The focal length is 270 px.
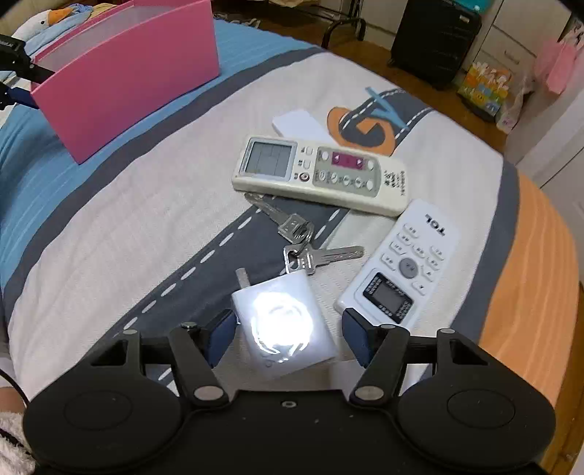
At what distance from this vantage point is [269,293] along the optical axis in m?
0.13

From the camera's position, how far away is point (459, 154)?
0.26 meters

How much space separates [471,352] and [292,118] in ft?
0.78

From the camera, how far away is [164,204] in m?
0.19

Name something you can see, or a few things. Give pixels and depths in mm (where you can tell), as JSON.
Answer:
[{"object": "cream remote", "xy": [317, 175], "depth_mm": 185}, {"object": "plush toy", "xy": [47, 18]}, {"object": "bed cover", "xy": [109, 238], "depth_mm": 171}, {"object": "white TCL remote", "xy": [397, 263], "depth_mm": 165}, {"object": "pink box", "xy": [134, 73], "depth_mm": 188}]

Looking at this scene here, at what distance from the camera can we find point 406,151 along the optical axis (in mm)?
242

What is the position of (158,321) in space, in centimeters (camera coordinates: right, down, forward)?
(-8.0, 4.1, 15.1)

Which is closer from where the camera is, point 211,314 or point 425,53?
point 211,314

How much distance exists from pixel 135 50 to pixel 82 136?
0.314 ft

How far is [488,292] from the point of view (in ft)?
0.57

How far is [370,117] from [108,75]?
26.9 centimetres

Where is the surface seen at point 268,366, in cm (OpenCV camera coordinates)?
(-0.9, 5.0, 11.5)

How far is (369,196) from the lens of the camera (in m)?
0.18

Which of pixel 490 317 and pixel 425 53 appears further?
pixel 425 53

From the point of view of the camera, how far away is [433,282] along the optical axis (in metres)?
0.16

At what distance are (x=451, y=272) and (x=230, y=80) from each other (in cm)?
29.6

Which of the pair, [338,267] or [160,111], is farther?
[160,111]

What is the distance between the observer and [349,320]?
0.391 ft
